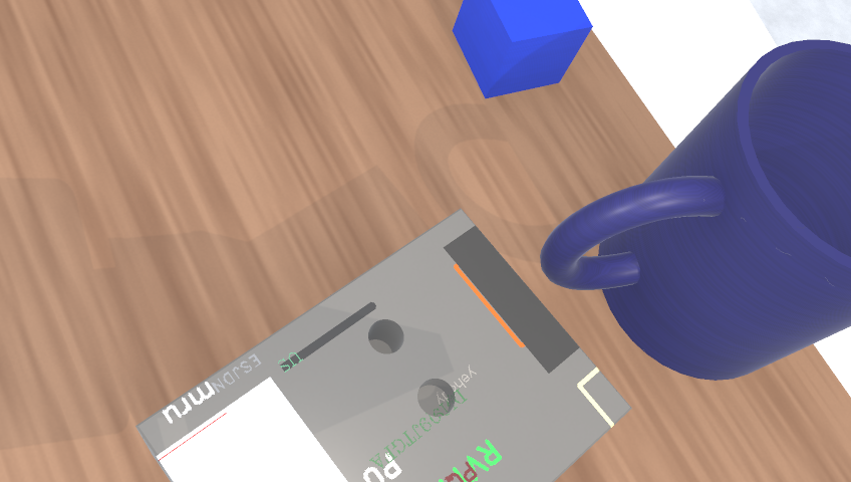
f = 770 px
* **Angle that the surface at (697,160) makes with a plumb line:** 0°
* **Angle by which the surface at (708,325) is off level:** 90°
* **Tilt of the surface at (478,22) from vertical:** 0°
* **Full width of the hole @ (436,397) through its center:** 0.009 m
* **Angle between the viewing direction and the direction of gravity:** 28°
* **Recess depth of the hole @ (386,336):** 0.016 m
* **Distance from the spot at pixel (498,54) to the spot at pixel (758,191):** 0.107 m
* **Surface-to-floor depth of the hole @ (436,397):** 0.006 m
